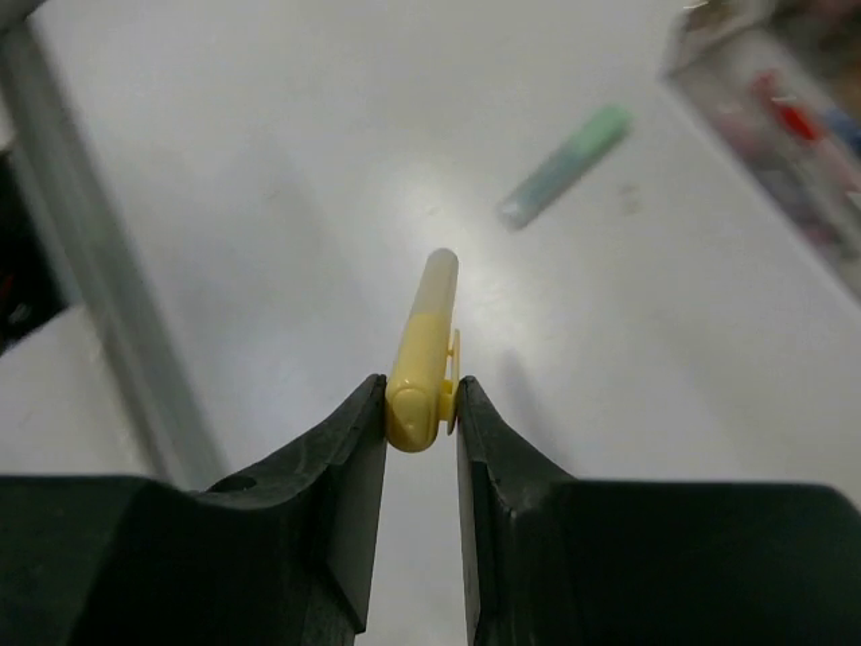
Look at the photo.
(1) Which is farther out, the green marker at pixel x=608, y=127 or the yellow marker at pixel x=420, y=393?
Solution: the green marker
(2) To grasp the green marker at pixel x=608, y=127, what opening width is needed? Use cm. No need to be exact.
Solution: 3 centimetres
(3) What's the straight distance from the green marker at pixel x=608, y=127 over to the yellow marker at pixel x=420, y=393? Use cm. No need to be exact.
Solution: 34 centimetres
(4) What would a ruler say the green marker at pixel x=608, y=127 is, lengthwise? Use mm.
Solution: 129 millimetres
